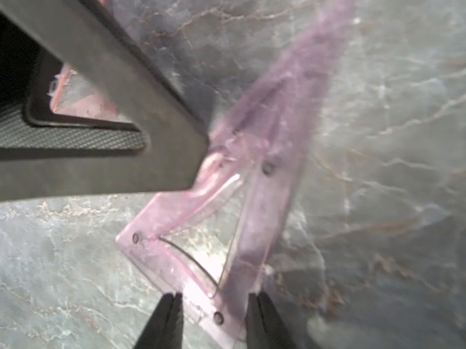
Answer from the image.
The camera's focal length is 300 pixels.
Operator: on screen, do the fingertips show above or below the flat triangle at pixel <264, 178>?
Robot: below
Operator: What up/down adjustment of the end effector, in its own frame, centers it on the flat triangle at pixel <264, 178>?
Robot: up 3.4 cm
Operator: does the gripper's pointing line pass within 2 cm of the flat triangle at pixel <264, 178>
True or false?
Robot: false
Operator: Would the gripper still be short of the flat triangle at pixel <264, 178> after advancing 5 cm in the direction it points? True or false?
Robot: false
